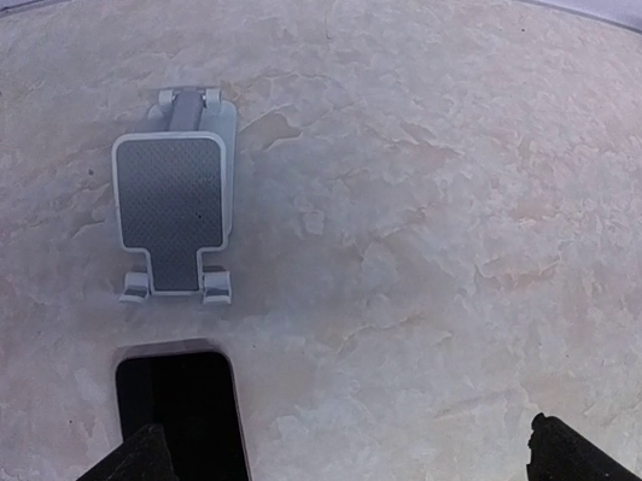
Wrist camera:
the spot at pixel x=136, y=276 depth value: 9.5 inches.
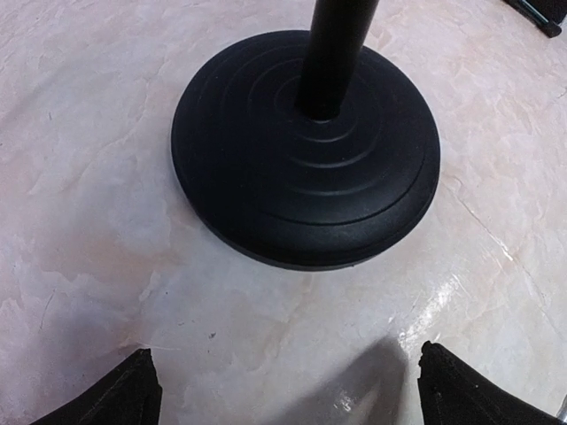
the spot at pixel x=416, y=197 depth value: 4.3 inches.
